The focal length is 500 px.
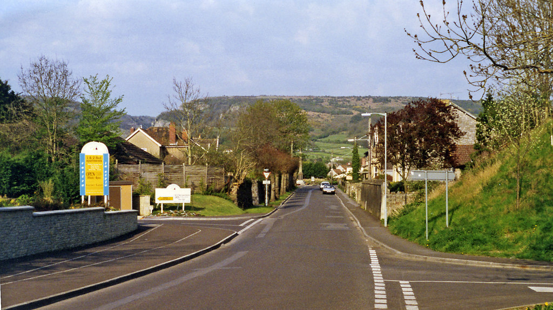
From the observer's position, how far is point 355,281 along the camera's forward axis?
1239cm

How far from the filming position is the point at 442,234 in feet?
64.5

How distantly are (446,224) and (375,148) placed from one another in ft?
49.9

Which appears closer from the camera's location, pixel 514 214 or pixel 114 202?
pixel 514 214

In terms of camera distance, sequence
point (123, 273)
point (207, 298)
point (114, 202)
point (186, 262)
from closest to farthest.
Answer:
1. point (207, 298)
2. point (123, 273)
3. point (186, 262)
4. point (114, 202)

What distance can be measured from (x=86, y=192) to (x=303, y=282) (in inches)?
778

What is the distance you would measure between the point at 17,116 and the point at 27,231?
34242 millimetres

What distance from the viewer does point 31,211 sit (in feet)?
51.1

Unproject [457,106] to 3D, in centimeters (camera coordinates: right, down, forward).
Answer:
(1962, -531, 5478)

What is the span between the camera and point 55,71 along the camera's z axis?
40594 mm

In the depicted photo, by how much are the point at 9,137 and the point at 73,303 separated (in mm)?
36292

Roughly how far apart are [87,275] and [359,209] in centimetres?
3471

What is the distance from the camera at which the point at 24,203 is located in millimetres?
22141

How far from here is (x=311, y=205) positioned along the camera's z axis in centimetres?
5256

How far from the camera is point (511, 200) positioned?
2070cm

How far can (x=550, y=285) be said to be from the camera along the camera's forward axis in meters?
11.9

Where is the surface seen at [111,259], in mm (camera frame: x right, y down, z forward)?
(-5095, 3227, 15578)

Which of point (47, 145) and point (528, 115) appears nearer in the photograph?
point (528, 115)

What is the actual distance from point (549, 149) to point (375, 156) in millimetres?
14082

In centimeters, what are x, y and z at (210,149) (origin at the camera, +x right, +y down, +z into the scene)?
(-666, -52, 5119)

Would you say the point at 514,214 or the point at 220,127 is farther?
the point at 220,127

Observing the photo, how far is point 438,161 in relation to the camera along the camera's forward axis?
108ft

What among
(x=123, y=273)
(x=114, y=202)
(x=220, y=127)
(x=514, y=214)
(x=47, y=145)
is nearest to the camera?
(x=123, y=273)
